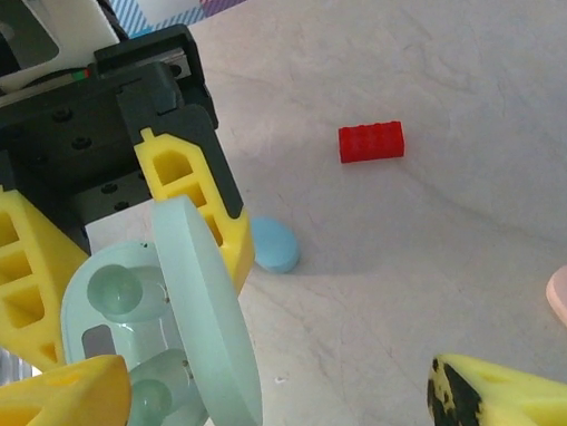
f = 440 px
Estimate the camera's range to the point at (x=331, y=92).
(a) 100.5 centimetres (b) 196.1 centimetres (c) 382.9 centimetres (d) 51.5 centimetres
(d) 51.5 centimetres

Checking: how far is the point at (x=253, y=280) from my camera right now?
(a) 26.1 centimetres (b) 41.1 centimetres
(b) 41.1 centimetres

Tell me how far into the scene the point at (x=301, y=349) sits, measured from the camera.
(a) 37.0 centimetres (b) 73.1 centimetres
(a) 37.0 centimetres

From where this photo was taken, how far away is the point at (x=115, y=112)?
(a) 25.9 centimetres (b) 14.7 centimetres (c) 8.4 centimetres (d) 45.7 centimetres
(b) 14.7 centimetres

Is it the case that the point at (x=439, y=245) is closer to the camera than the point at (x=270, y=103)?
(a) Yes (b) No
(a) Yes

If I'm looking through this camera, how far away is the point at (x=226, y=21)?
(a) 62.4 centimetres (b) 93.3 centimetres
(a) 62.4 centimetres

